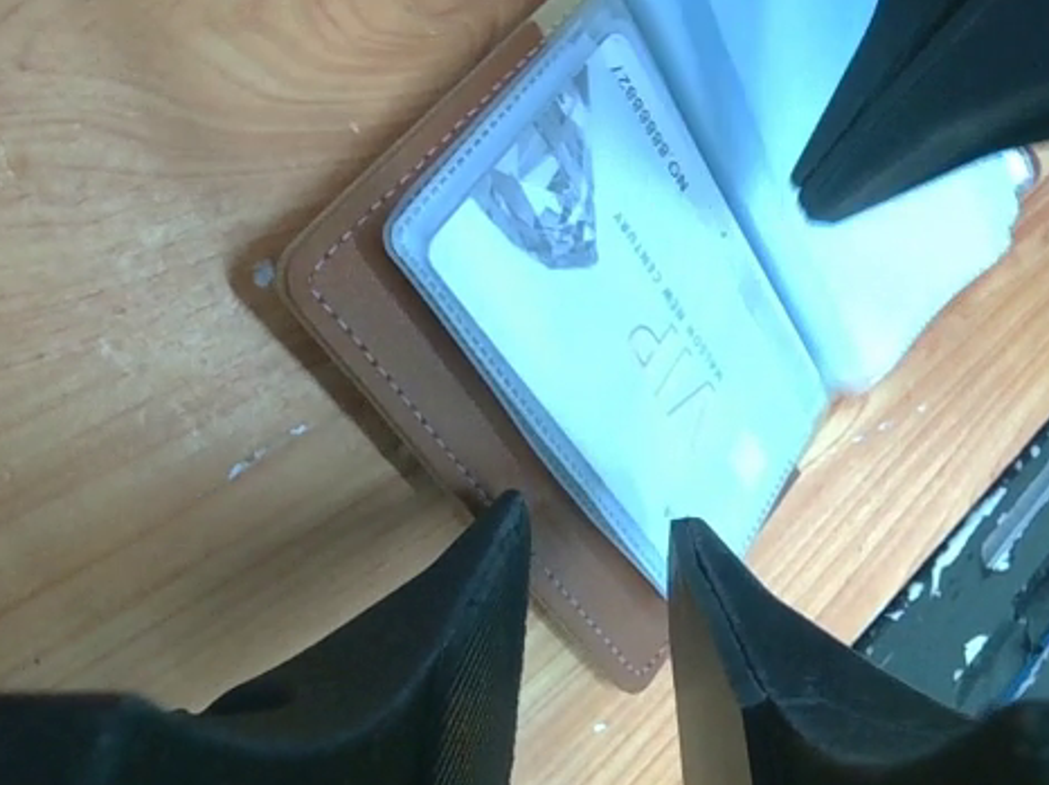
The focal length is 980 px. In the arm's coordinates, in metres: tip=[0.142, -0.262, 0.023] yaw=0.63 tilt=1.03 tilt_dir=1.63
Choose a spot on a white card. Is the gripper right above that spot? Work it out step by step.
White card: at (620, 334)
Spot straight below the gripper: (564, 523)
Offset right in the image ≈ 0.007 m
Offset up in the image ≈ 0.031 m
Image right, in the arm's axes = (cos(yaw), sin(yaw)) = (cos(0.63), sin(0.63)) = (0.808, 0.589)
Image up, in the arm's axes = (-sin(yaw), cos(yaw)) = (-0.589, 0.808)
Move = offset right · image right + offset up · image up = 0.007 · (0.808, 0.589) + 0.031 · (-0.589, 0.808) = (-0.013, 0.029) m
Target = tip + move = (0.142, -0.262) + (-0.013, 0.029) = (0.129, -0.233) m
Distance to move = √((-0.013)² + 0.029²) = 0.032 m
Lined up (within 0.02 m)? 0.032 ≥ 0.02, so no
